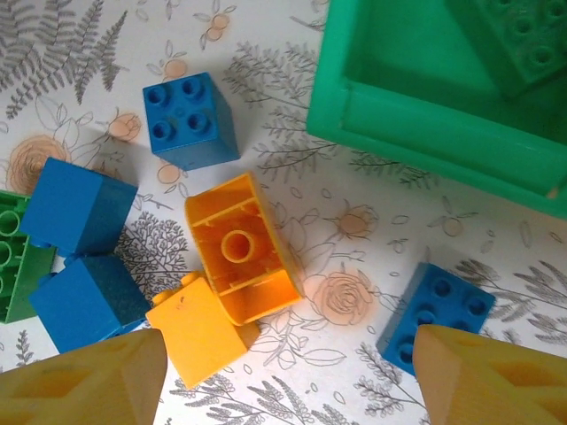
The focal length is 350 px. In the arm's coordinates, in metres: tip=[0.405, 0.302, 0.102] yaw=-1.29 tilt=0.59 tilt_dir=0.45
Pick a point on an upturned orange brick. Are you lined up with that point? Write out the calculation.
Upturned orange brick: at (240, 252)
Where the gripper would land: (307, 306)
Offset right in the picture ~ -0.026 m
Offset up in the picture ~ 0.026 m
Picture right, in the arm's axes = (cos(yaw), sin(yaw)) = (cos(-1.29), sin(-1.29)) = (0.277, -0.961)
Picture up, in the arm's axes = (-sin(yaw), cos(yaw)) = (0.961, 0.277)
Move = offset right * picture right + offset up * picture up = -0.026 * (0.277, -0.961) + 0.026 * (0.961, 0.277) = (0.018, 0.032) m
Goal = tip + move = (0.405, 0.302) + (0.018, 0.032) = (0.423, 0.334) m
Length of the move = sqrt(0.018**2 + 0.032**2) = 0.037 m
Lined up (within 0.02 m)? 0.037 >= 0.02, so no
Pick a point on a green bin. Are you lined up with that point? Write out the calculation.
Green bin: at (425, 106)
Where the gripper would land: (307, 306)
Offset right in the picture ~ 0.050 m
Offset up in the picture ~ 0.081 m
Picture right, in the arm's axes = (cos(yaw), sin(yaw)) = (cos(-1.29), sin(-1.29)) = (0.277, -0.961)
Picture up, in the arm's axes = (-sin(yaw), cos(yaw)) = (0.961, 0.277)
Move = offset right * picture right + offset up * picture up = 0.050 * (0.277, -0.961) + 0.081 * (0.961, 0.277) = (0.092, -0.026) m
Goal = tip + move = (0.405, 0.302) + (0.092, -0.026) = (0.497, 0.276) m
Length of the move = sqrt(0.092**2 + (-0.026)**2) = 0.096 m
Lined up (within 0.02 m)? 0.096 >= 0.02, so no
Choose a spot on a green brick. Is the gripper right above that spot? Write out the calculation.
Green brick: at (518, 40)
Where the gripper would land: (307, 306)
Offset right in the picture ~ 0.100 m
Offset up in the picture ~ 0.120 m
Picture right, in the arm's axes = (cos(yaw), sin(yaw)) = (cos(-1.29), sin(-1.29)) = (0.277, -0.961)
Picture up, in the arm's axes = (-sin(yaw), cos(yaw)) = (0.961, 0.277)
Move = offset right * picture right + offset up * picture up = 0.100 * (0.277, -0.961) + 0.120 * (0.961, 0.277) = (0.143, -0.063) m
Goal = tip + move = (0.405, 0.302) + (0.143, -0.063) = (0.548, 0.239) m
Length of the move = sqrt(0.143**2 + (-0.063)**2) = 0.156 m
Lined up (within 0.02 m)? 0.156 >= 0.02, so no
